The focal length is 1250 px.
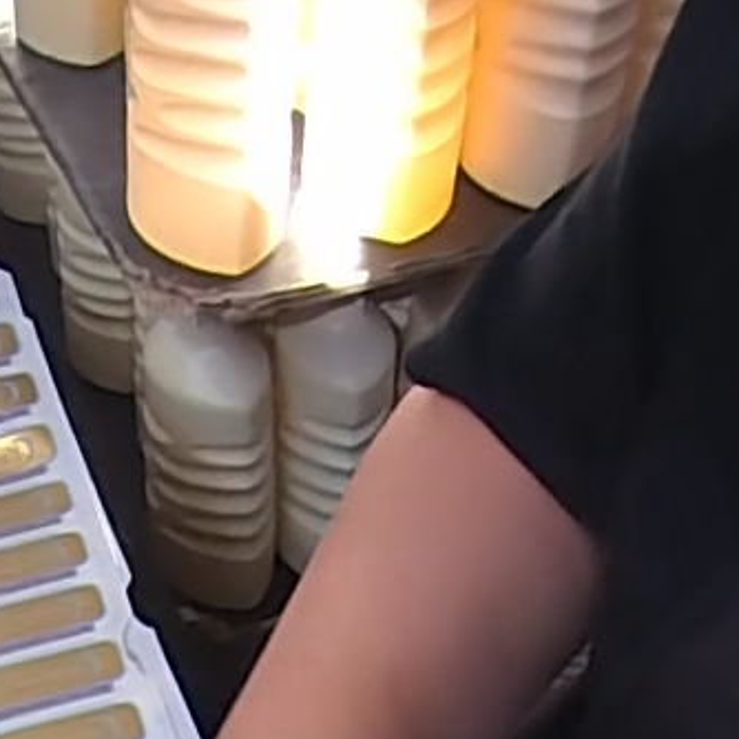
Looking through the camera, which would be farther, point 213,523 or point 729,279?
point 213,523

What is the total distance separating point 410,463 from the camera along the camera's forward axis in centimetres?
37.6

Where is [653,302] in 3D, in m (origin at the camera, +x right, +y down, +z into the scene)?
(0.066, -0.015, 0.307)

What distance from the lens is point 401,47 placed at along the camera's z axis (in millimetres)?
561

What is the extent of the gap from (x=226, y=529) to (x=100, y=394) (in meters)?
0.261

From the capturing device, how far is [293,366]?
712mm

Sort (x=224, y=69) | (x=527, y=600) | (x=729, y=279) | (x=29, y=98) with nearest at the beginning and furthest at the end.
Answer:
(x=729, y=279) < (x=527, y=600) < (x=224, y=69) < (x=29, y=98)

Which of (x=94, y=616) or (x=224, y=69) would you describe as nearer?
(x=94, y=616)

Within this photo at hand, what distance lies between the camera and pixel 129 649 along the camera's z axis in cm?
45.0

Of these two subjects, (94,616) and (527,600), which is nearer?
(527,600)

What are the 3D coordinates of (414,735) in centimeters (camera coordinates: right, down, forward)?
(1.0, 8.5, 29.0)

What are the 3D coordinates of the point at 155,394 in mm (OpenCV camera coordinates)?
(-123, 15, 706)

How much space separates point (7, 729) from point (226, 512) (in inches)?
12.54

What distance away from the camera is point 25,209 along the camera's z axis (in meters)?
1.148

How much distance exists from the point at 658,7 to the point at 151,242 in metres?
0.268

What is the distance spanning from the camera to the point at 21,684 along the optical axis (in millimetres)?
435

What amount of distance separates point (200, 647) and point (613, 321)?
51.8 centimetres

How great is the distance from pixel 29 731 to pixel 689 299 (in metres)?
0.267

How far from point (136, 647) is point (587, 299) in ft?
0.714

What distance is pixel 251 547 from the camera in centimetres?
74.8

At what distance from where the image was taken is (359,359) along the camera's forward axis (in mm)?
700

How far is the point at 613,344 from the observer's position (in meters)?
0.328

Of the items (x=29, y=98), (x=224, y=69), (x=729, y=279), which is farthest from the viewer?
(x=29, y=98)
